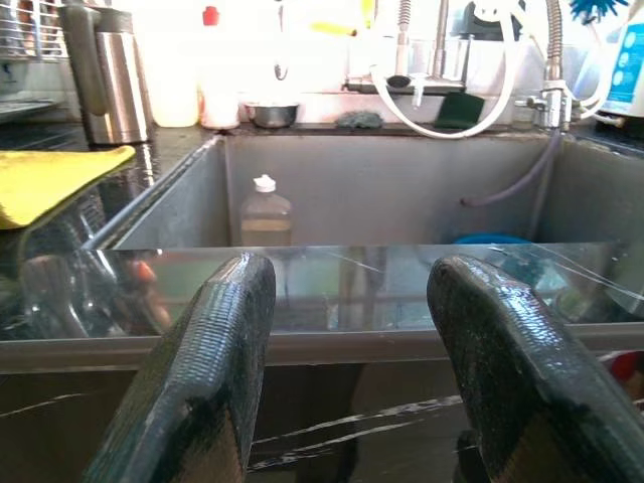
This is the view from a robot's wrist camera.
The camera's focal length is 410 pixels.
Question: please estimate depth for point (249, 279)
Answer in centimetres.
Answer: Estimated at 8.2 cm.

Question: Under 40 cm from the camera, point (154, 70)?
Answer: nope

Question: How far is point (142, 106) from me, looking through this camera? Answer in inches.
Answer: About 19.8 in from the camera.

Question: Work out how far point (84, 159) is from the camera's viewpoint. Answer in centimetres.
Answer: Approximately 40.4 cm.

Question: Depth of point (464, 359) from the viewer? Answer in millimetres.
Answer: It's about 82 mm away.

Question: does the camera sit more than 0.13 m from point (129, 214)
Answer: yep

